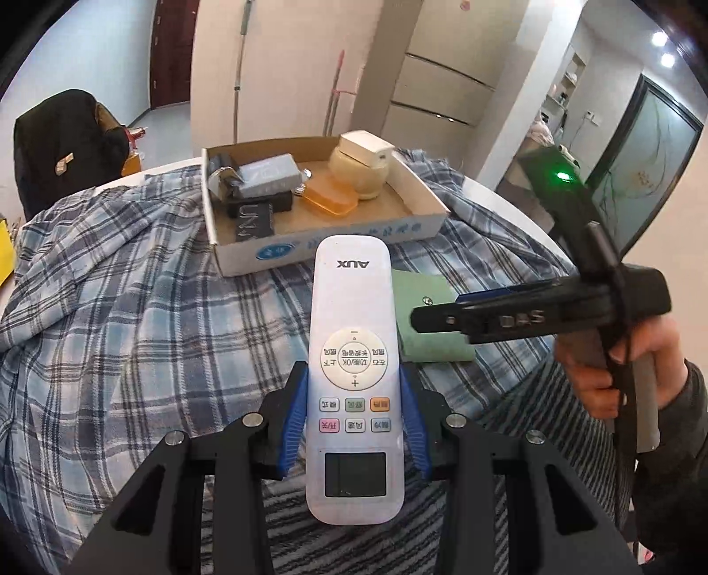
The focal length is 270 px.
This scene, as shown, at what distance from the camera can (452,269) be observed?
0.280 m

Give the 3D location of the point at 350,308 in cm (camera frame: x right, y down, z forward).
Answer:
(-0.2, 0.5, 13.1)

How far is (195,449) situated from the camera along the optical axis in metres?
0.064

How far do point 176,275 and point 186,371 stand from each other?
8.7 centimetres

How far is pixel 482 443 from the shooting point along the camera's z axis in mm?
65

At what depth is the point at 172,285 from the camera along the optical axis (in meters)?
0.188

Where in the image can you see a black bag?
(66,141)

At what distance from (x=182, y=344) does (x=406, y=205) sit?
29.8 cm

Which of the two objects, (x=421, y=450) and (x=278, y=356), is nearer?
(x=421, y=450)

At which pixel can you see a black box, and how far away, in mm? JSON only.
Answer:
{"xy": [256, 217], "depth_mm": 233}

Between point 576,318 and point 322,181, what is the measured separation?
0.281m

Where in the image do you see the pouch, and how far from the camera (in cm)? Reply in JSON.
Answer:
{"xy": [421, 283], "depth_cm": 25.6}

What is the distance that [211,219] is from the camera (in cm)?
18.9

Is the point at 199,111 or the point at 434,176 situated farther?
the point at 199,111

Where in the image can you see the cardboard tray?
(313, 241)

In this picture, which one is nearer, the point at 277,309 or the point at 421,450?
the point at 421,450

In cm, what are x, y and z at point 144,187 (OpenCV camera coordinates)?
(-26.6, -14.1, 24.6)

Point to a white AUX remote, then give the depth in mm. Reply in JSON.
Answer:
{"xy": [354, 309], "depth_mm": 131}

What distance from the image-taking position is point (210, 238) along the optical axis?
178 millimetres

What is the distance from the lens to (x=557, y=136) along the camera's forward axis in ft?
5.303

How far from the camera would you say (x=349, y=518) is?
84mm

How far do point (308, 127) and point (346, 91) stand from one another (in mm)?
318
